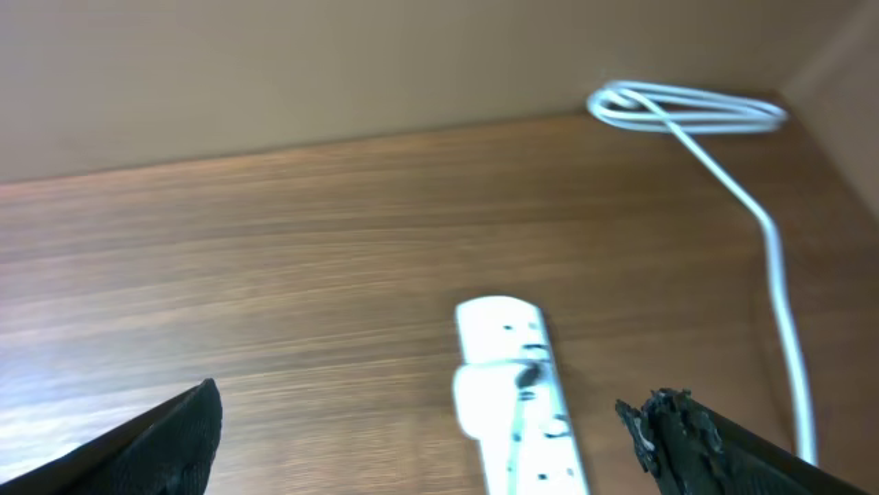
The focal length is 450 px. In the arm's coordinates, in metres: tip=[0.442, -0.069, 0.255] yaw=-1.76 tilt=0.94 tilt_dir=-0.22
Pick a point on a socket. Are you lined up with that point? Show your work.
Socket: at (521, 404)
Where the gripper would land if lowered vertically: (420, 472)
Error right in the picture ≈ 0.066 m
Error up in the picture ≈ 0.039 m
Picture right, in the arm's axes = (cos(yaw), sin(yaw)) = (cos(-1.76), sin(-1.76)) = (-0.188, -0.982)
Picture up, in the arm's axes = (-sin(yaw), cos(yaw)) = (0.982, -0.188)
Move = error right × picture right + error up × picture up = 0.066 × (-0.188, -0.982) + 0.039 × (0.982, -0.188) = (0.026, -0.072) m
Goal = tip + move = (0.442, -0.069) + (0.026, -0.072) = (0.468, -0.141) m
Length of the move = √(0.026² + (-0.072)²) = 0.077 m
Lined up (within 0.02 m)? 0.077 ≥ 0.02, so no
